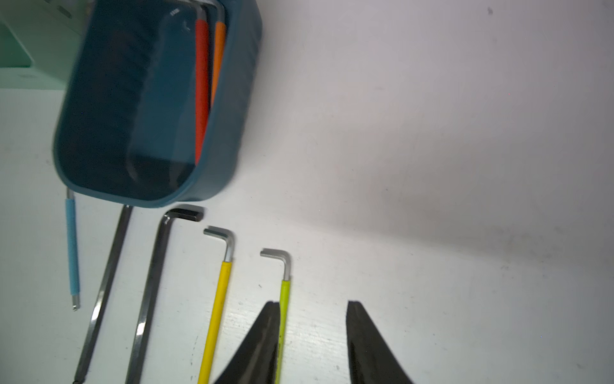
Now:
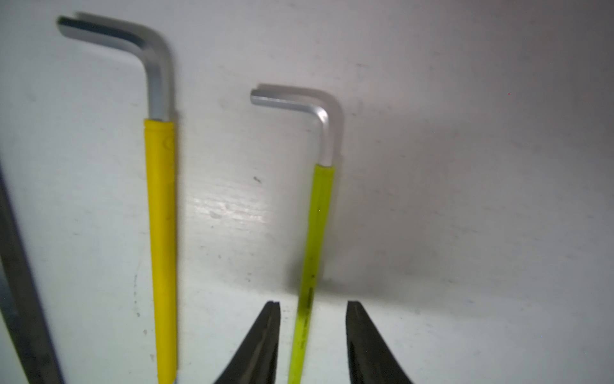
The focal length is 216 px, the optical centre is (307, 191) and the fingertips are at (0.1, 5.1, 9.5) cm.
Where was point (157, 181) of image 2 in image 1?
[221, 285]
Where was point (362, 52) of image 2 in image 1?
[298, 238]
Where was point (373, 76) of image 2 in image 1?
[303, 245]
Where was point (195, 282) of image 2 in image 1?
[225, 342]
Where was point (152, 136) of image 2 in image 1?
[223, 267]
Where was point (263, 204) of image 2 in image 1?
[261, 298]
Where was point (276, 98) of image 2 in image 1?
[269, 254]
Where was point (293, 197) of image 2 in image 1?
[274, 294]
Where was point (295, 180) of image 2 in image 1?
[275, 287]
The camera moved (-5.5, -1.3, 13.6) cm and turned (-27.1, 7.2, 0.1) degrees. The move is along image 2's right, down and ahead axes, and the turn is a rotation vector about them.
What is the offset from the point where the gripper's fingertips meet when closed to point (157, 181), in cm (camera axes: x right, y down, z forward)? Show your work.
Same point in image 1: (221, 285)
Lens distortion: small, but non-square pixels can throw off triangulation
Estimated depth ≈ 8.6 cm
Right of the camera = (x - centre x) * depth / focal length = (157 - 307) * 8.6 / 216 = -6.0 cm
Down from the camera = (y - centre y) * depth / focal length = (181 - 191) * 8.6 / 216 = -0.4 cm
Offset = (right, down, depth) - fingertips = (-6.0, -0.4, 8.6) - (0.1, 5.1, 9.5) = (-6.1, -5.5, -0.9) cm
Between the fingers? no
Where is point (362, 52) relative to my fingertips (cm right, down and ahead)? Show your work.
Same point in image 1: (298, 238)
Lens distortion: small
With the camera's turn undone = (298, 238) rotated by (27.1, -7.2, -0.1) degrees = (270, 134)
Shift in x = 270 - 362 = -92 px
Pixels from centre = 270 - 307 = -37 px
Depth = (focal length * move right - pixels from centre * move ahead) / shift = (216 * (-5.5) - (-37) * 13.6) / (-92) = (-1188 - (-503.2)) / (-92) = -684.8 / (-92) = 7.4 cm
Right of the camera ≈ 1.9 cm
Down from the camera ≈ -4.5 cm
Offset = (right, down, depth) - fingertips = (1.9, -4.5, 7.4) - (0.1, 5.1, 9.5) = (1.8, -9.6, -2.1) cm
Between the fingers? no
